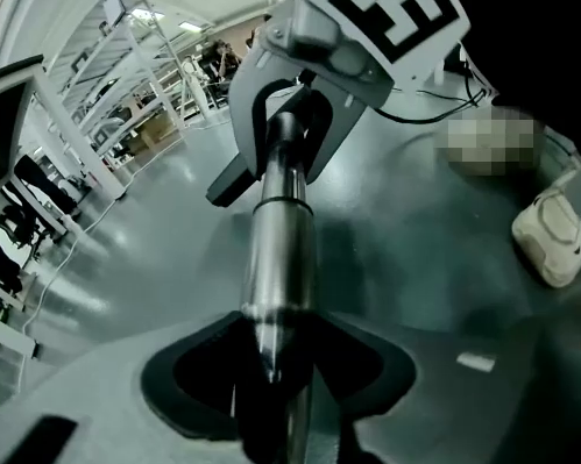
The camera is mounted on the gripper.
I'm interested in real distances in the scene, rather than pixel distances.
Operator: Distance, point x=411, y=156 to point x=163, y=250? Answer in a sentence.
Robot: It's about 453 millimetres.
Operator: Work out which of point x=171, y=120 and point x=163, y=250 is closer to the camera. Answer in a sentence.
Robot: The closer one is point x=163, y=250.
Operator: How far apart are point x=167, y=144 and point x=171, y=120 in real space, point to point? Tell me briefly.
Robot: Around 677 millimetres, point to point.
Operator: I'd like the distance from the camera to point x=411, y=151. Tell me briefly.
Robot: About 261 millimetres.
Operator: Are the camera and point x=411, y=156 less than 500 millimetres apart? Write 1 for yes and 0 for no.
Robot: 1
